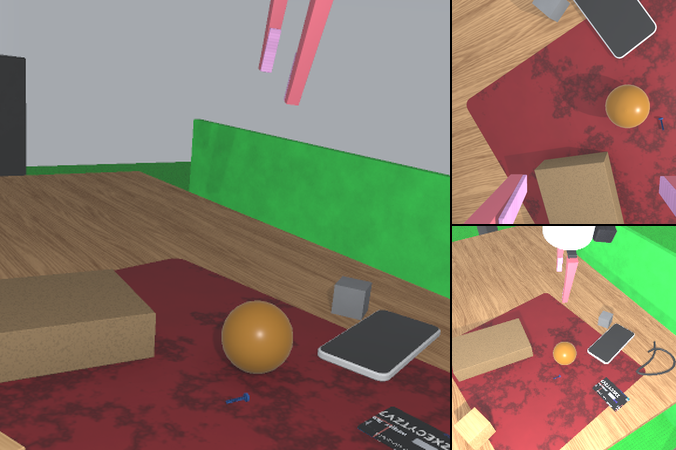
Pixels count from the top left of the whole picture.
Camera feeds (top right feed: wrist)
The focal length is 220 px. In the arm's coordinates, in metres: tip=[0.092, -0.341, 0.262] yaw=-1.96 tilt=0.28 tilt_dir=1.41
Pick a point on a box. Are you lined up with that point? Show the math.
Box: at (579, 190)
Where the gripper would land: (620, 111)
Gap right in the image ~ -0.062 m
Gap up in the image ~ -0.146 m
Image right, in the arm's axes = (cos(yaw), sin(yaw)) = (cos(-1.96), sin(-1.96)) = (-0.379, -0.925)
Image up, in the arm's axes = (-sin(yaw), cos(yaw)) = (0.925, -0.379)
Move = gap right * image right + gap up * image up = -0.062 * (-0.379, -0.925) + (-0.146) * (0.925, -0.379) = (-0.112, 0.113) m
Target = tip + move = (0.092, -0.341) + (-0.112, 0.113) = (-0.020, -0.228) m
Length of the move = sqrt((-0.112)**2 + 0.113**2) = 0.159 m
Lined up (within 0.02 m)? 0.159 >= 0.02, so no
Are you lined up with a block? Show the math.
Block: at (552, 8)
Where the gripper would land: (620, 111)
Gap right in the image ~ -0.113 m
Gap up in the image ~ 0.147 m
Image right, in the arm's axes = (cos(yaw), sin(yaw)) = (cos(-1.96), sin(-1.96)) = (-0.379, -0.925)
Image up, in the arm's axes = (-sin(yaw), cos(yaw)) = (0.925, -0.379)
Move = gap right * image right + gap up * image up = -0.113 * (-0.379, -0.925) + 0.147 * (0.925, -0.379) = (0.179, 0.049) m
Target = tip + move = (0.092, -0.341) + (0.179, 0.049) = (0.271, -0.292) m
Length of the move = sqrt(0.179**2 + 0.049**2) = 0.186 m
Lined up (within 0.02 m)? 0.186 >= 0.02, so no
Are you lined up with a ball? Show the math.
Ball: at (627, 106)
Where the gripper would land: (620, 111)
Gap right in the image ~ 0.009 m
Gap up in the image ~ 0.009 m
Image right, in the arm's axes = (cos(yaw), sin(yaw)) = (cos(-1.96), sin(-1.96)) = (-0.379, -0.925)
Image up, in the arm's axes = (-sin(yaw), cos(yaw)) = (0.925, -0.379)
Move = gap right * image right + gap up * image up = 0.009 * (-0.379, -0.925) + 0.009 * (0.925, -0.379) = (0.005, -0.012) m
Target = tip + move = (0.092, -0.341) + (0.005, -0.012) = (0.097, -0.353) m
Length of the move = sqrt(0.005**2 + (-0.012)**2) = 0.013 m
Lined up (within 0.02 m)? 0.013 < 0.02, so yes
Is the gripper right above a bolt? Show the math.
Bolt: at (661, 122)
Where the gripper would land: (620, 111)
Gap right in the image ~ 0.063 m
Gap up in the image ~ -0.026 m
Image right, in the arm's axes = (cos(yaw), sin(yaw)) = (cos(-1.96), sin(-1.96)) = (-0.379, -0.925)
Image up, in the arm's axes = (-sin(yaw), cos(yaw)) = (0.925, -0.379)
Move = gap right * image right + gap up * image up = 0.063 * (-0.379, -0.925) + (-0.026) * (0.925, -0.379) = (-0.048, -0.048) m
Target = tip + move = (0.092, -0.341) + (-0.048, -0.048) = (0.044, -0.389) m
Length of the move = sqrt((-0.048)**2 + (-0.048)**2) = 0.068 m
Lined up (within 0.02 m)? 0.068 >= 0.02, so no
